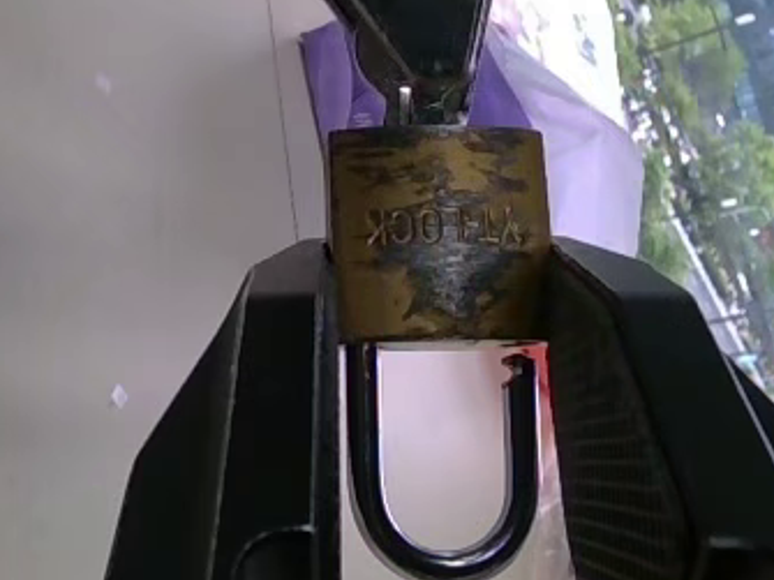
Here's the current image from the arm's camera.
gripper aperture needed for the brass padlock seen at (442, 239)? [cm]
2.4 centimeters.

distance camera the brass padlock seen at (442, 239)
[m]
0.097 meters.

